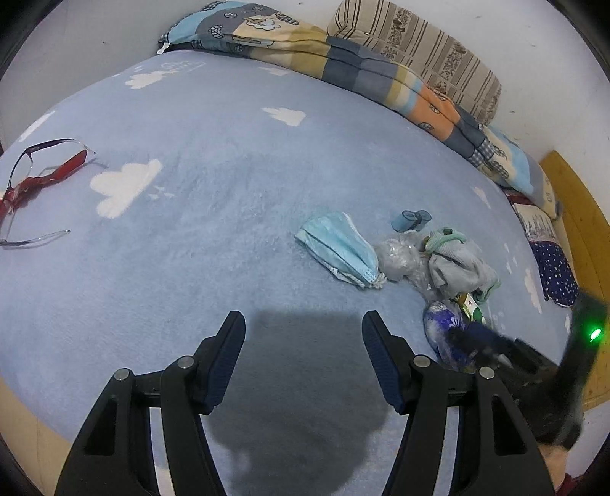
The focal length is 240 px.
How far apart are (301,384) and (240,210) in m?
0.167

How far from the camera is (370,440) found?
5.71 inches

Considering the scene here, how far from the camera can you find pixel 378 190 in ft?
1.049

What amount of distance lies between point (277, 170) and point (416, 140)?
1.562ft

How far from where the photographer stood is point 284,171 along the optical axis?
0.274m

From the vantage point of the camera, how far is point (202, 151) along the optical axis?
0.253 m

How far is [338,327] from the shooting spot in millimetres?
193

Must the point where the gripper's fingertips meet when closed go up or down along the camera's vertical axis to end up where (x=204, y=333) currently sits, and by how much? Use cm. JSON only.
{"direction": "down", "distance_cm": 2.3}

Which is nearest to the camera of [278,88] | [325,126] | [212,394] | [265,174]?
[212,394]

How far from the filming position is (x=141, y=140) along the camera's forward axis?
0.768 feet

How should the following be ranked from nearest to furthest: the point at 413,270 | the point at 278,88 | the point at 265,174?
1. the point at 413,270
2. the point at 265,174
3. the point at 278,88

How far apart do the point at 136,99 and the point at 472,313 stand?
65.7 cm

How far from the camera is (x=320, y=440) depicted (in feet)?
0.449

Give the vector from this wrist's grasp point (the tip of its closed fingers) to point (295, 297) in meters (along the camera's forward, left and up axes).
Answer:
(0.064, 0.008, -0.001)

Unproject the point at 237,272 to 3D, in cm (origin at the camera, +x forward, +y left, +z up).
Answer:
(18.9, 5.6, -1.5)

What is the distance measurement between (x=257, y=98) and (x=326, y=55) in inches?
14.78

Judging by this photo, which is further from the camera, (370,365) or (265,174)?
(265,174)

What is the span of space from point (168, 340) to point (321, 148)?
32.1cm

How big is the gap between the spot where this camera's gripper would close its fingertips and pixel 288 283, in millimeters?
70

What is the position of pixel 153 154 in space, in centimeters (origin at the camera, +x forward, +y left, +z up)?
(22.8, 18.8, 12.4)

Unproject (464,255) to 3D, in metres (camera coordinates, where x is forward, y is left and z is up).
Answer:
(0.212, -0.174, -0.002)

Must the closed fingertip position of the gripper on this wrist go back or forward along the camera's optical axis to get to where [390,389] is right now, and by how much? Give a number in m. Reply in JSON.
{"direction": "back", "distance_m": 0.060}

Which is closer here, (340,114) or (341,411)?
(341,411)

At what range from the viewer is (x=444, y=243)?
222 mm

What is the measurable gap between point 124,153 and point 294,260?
26.2cm

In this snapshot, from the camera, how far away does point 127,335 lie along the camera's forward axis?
0.132 m

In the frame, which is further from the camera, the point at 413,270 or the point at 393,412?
the point at 413,270
